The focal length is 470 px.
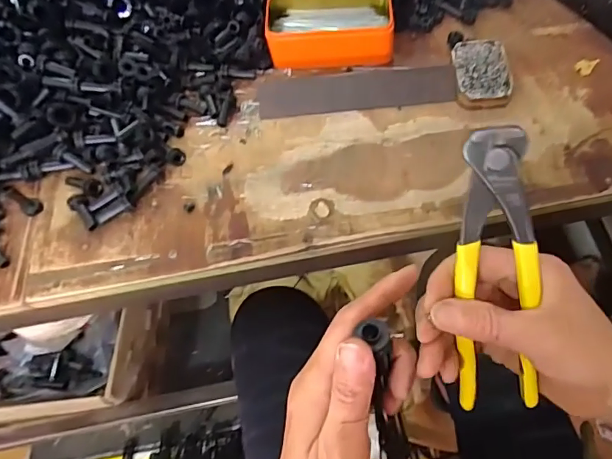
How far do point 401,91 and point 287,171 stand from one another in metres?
0.160

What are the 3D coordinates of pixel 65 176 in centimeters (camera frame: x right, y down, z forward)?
(-24.0, -5.3, 52.9)

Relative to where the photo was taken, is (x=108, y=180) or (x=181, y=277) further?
(x=108, y=180)

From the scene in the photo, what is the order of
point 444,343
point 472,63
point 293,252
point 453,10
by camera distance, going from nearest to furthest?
1. point 444,343
2. point 293,252
3. point 472,63
4. point 453,10

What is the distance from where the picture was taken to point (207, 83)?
553mm

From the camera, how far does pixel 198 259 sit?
0.460m

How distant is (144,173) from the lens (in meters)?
0.512

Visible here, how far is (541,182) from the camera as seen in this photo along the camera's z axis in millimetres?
438

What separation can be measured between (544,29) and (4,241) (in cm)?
62.6

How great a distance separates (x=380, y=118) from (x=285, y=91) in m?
0.111

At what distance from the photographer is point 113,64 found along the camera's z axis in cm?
54.3

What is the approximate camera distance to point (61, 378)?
0.991 metres

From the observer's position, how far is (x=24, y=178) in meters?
0.525

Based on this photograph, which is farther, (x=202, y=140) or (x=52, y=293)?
(x=202, y=140)

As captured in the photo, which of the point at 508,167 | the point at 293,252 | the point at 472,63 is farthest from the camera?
the point at 472,63

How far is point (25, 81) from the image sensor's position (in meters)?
0.537

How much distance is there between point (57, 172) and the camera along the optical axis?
0.532 m

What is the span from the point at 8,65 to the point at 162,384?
0.780m

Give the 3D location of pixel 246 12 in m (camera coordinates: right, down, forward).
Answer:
(-0.063, -0.250, 0.569)

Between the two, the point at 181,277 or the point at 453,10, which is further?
the point at 453,10

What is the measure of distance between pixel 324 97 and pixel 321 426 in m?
0.387

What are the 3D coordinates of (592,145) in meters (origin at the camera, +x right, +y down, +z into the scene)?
(0.298, -0.088, 0.446)

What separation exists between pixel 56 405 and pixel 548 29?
1049mm
